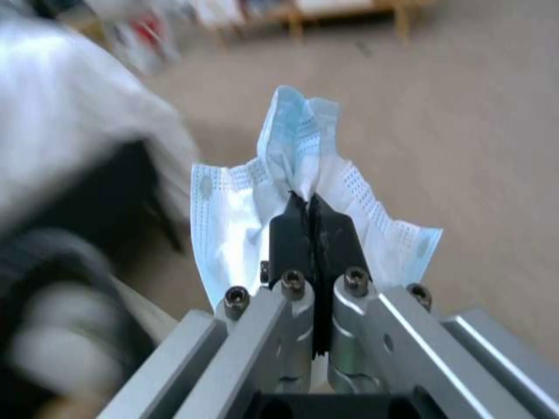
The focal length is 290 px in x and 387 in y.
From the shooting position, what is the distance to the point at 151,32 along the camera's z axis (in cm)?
248.4

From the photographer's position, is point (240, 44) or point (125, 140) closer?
point (125, 140)

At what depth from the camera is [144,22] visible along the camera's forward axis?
244.2 cm

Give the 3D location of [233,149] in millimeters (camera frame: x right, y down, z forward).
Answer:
(-189, -174, 1131)

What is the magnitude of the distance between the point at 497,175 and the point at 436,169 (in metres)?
0.136

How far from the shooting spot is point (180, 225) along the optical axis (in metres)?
0.931

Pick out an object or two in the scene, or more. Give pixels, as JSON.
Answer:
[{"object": "pale blue face mask", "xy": [291, 175]}]

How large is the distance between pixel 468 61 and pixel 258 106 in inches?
33.14

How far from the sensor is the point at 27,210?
1.866 feet

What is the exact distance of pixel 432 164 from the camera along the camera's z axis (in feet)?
2.604

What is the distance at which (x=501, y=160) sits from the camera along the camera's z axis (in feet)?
2.425

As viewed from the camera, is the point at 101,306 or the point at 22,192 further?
the point at 22,192

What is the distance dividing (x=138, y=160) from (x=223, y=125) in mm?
591

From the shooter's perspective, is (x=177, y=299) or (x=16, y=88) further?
(x=177, y=299)

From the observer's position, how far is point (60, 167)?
0.592 m

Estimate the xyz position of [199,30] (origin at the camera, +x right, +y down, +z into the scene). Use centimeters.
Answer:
(-72.0, -116.6, 249.3)

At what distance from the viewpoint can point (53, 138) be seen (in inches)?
22.25

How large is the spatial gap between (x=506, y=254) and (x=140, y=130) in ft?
2.803
